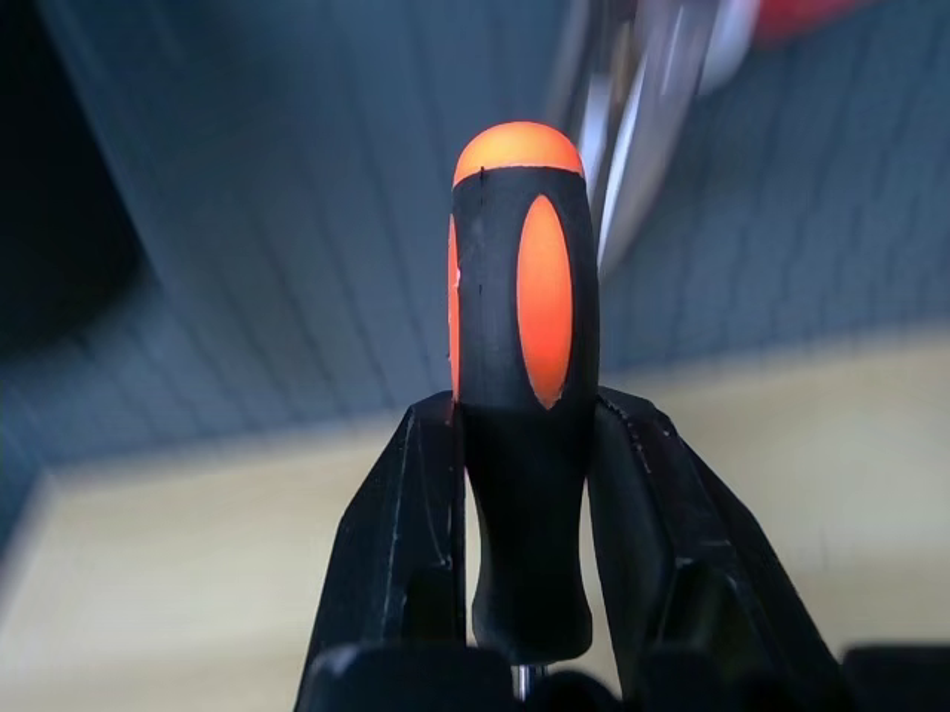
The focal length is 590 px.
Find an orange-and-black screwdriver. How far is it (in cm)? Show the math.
Position in the image: (523, 248)
Endpoints: (454, 393), (595, 393)
Size in the image = 595 - 454 = 141 px
True size ≈ 2.2 cm
Depth = focal length · true size / size in the image = 590 · 2.2 / 141 = 9.2 cm
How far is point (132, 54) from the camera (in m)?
0.180
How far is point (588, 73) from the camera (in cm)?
19.0
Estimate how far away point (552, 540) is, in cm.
9.4
